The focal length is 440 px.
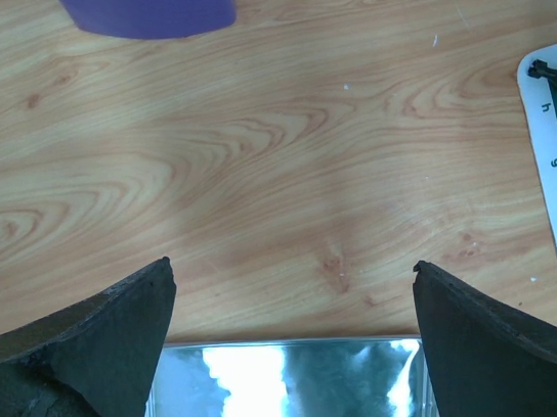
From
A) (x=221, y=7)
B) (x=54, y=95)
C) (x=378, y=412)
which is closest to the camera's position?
(x=221, y=7)

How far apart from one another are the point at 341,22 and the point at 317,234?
132 millimetres

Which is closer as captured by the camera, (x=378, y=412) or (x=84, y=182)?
(x=84, y=182)

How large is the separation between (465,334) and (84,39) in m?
0.262

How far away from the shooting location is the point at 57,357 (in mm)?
77

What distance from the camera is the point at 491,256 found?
11.53 inches

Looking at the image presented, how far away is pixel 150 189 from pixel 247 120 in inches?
2.90

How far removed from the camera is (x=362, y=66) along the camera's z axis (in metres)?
0.276

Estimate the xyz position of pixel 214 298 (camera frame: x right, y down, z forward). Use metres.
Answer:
(-0.041, 0.058, 0.285)

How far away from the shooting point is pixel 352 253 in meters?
0.287

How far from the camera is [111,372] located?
0.098 metres

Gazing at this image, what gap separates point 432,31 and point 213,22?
13.6 centimetres

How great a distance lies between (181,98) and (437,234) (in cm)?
18.5

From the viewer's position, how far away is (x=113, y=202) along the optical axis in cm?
27.6

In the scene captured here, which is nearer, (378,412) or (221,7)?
(221,7)

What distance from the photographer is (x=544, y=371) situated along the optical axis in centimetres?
7.1

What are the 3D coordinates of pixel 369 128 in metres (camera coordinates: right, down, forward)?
(0.058, -0.051, 0.280)

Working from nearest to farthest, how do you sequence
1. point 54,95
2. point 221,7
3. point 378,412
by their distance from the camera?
1. point 221,7
2. point 54,95
3. point 378,412

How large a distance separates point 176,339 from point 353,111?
185mm

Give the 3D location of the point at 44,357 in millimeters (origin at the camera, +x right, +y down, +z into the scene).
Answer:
(-39, 25, 74)

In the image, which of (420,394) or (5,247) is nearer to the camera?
(5,247)

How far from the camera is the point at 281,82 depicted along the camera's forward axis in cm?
27.5

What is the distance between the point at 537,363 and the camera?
7.3 cm
